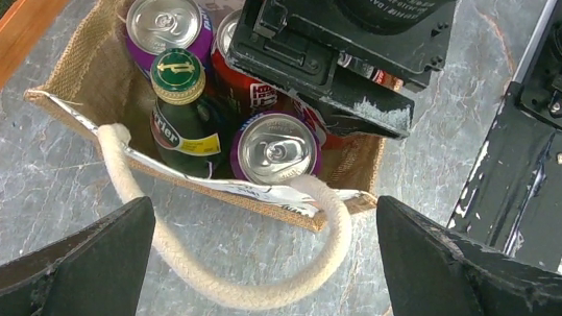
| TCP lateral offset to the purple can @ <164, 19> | 7 centimetres left |
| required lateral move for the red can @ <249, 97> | left |
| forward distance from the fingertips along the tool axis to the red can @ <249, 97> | 14 centimetres |
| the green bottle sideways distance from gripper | 5 centimetres left |
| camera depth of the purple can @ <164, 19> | 29 centimetres |
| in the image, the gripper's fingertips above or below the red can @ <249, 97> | below |
